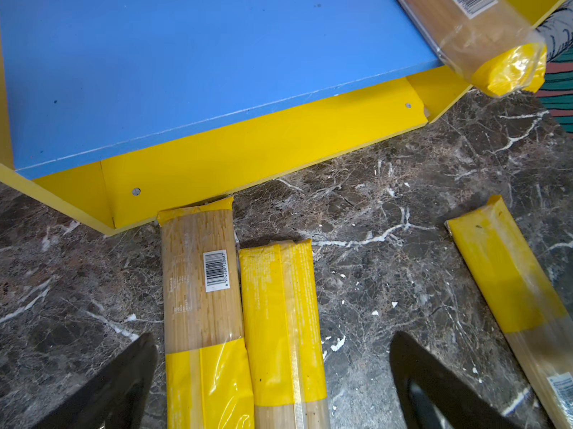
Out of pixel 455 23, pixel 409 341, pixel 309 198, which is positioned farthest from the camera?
pixel 309 198

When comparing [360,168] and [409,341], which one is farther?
[360,168]

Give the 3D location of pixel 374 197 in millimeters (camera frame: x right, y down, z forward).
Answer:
(123, -23, 350)

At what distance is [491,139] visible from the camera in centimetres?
42.9

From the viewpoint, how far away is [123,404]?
76 mm

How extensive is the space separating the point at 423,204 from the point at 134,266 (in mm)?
389

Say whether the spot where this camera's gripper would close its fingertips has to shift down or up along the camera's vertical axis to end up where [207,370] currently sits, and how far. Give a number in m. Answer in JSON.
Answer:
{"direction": "down", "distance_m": 0.086}

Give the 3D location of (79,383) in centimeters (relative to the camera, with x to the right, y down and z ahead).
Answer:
(-20.1, 15.4, 22.5)

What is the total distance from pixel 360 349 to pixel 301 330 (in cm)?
8.5

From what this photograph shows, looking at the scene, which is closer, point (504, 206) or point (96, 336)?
point (96, 336)

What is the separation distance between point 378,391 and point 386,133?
0.321 m

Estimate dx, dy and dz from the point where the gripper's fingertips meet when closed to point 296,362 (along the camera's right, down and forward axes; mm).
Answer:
(14, 85, 141)

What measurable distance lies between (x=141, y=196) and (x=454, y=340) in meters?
0.409

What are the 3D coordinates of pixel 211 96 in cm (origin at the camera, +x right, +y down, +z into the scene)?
(-6.0, -8.7, 18.5)

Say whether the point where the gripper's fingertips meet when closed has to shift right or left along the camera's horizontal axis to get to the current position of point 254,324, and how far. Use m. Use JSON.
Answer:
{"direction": "left", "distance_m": 0.028}

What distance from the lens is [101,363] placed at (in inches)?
9.18

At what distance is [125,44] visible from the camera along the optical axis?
185mm

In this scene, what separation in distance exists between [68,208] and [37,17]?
14.6 centimetres

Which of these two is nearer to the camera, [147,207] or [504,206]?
[147,207]

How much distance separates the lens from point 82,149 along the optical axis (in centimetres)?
15.3

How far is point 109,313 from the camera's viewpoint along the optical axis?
247 mm

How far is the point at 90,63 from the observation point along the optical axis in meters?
0.174

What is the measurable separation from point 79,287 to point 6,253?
88 millimetres

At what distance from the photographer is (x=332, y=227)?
0.324m

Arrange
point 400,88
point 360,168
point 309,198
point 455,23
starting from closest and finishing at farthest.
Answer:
point 455,23, point 309,198, point 360,168, point 400,88

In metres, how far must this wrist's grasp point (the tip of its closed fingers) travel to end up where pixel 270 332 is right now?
0.161

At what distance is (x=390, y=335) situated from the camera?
0.962 ft
